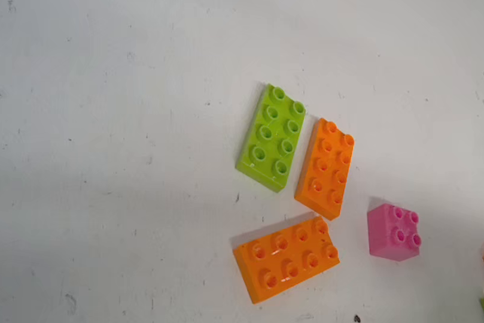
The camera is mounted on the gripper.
Input: Test: the pink brick seen at [394, 239] width greater than 0.024 metres?
Output: yes
Input: From this photo, how wide is the orange brick seen at [330, 151]?
Output: 0.032 metres
Input: To grasp the lime green brick seen at [279, 119], what opening width is needed?
Output: 0.031 metres
Input: distance from camera to the lime green brick seen at [279, 119]?
Output: 0.267 metres
